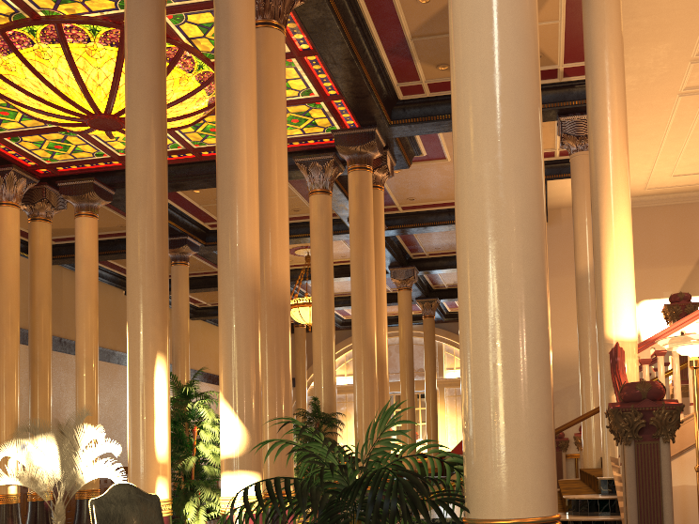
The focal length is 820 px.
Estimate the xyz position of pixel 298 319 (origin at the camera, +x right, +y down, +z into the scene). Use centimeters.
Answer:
(-118, 136, 1924)

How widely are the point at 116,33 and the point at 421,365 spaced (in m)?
20.1

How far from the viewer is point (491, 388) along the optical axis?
9.53 feet

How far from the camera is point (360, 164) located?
1214cm

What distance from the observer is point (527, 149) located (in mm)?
3122

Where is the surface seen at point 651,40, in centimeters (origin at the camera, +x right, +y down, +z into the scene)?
(379, -277, 1070)

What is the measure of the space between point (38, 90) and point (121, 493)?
670cm

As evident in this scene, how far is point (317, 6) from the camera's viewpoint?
9.14m

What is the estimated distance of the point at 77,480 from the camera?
42.7 feet

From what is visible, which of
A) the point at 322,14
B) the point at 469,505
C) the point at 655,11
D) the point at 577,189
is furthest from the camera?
the point at 577,189

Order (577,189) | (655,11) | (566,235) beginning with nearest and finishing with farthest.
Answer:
(655,11), (577,189), (566,235)

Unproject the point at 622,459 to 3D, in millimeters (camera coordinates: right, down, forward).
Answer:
(1857, 1316, 5263)

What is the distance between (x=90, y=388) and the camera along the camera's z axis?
13.3 m

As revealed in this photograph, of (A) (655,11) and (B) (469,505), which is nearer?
(B) (469,505)

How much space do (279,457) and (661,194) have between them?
11901 millimetres

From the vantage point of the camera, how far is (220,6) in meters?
7.58

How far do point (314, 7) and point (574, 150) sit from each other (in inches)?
178

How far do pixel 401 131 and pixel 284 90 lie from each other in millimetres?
4148

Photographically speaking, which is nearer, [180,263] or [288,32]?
[288,32]

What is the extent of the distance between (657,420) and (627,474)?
0.40 m

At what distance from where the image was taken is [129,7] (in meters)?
7.80

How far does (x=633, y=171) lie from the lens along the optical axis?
15.2 meters

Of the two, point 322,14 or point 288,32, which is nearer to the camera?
point 322,14
